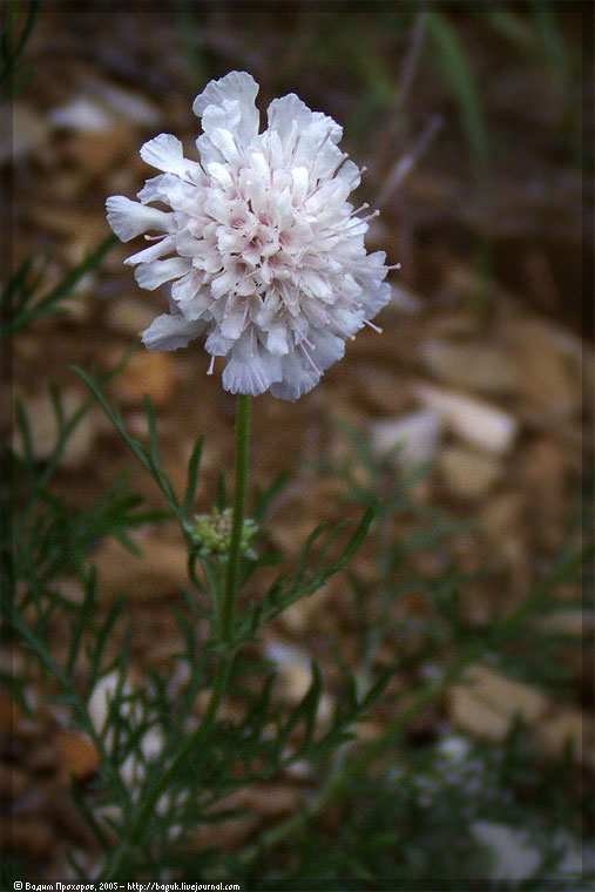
Report the depth value at the green stem @ (222, 660). Answer: The green stem @ (222, 660) sits about 19.4 cm away.
Say the depth of the flower petal @ (234, 94). Answer: 18.0 cm, roughly.
To grasp the green stem @ (222, 660), what opening width is needed? Answer: About 0.2 cm.
